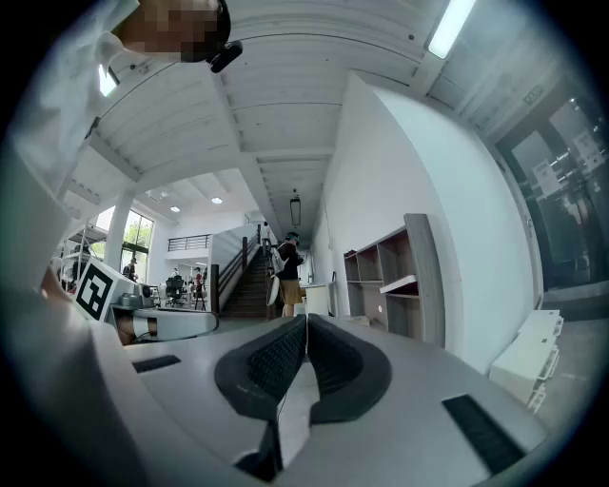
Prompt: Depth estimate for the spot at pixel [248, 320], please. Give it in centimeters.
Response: It's roughly 304.4 centimeters from the lens.

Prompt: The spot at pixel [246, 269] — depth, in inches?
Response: Maybe 187.6 inches.

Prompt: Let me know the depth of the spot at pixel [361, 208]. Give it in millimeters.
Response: It's roughly 1203 millimeters from the lens.

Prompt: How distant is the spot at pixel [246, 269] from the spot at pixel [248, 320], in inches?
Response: About 81.4 inches, straight-line.

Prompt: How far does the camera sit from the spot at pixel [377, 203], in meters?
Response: Maybe 0.933 meters.

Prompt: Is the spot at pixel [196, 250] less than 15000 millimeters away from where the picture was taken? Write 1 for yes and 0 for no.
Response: 1

